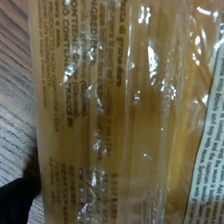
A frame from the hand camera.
Q1. How far away does the packet at (145, 90) sit from the point where this was shot? A rough figure will do.
A1. approximately 0.06 m

Q2. Depth to the spot at (76, 151), please. A rough figure will do.
A2. approximately 0.07 m

Q3. depth from camera for the spot at (81, 68)
A rough figure will do.
A3. approximately 0.06 m

Q4. Camera distance of the spot at (95, 171)? A rough figure will do.
A4. approximately 0.07 m

Q5. depth from camera for the spot at (40, 70)
A rough figure will do.
A5. approximately 0.07 m

Q6. When you look at this photo, can you tell me which of the two, the spot at (141, 180) or the spot at (10, 134), is positioned farther away from the camera that took it?
A6. the spot at (10, 134)

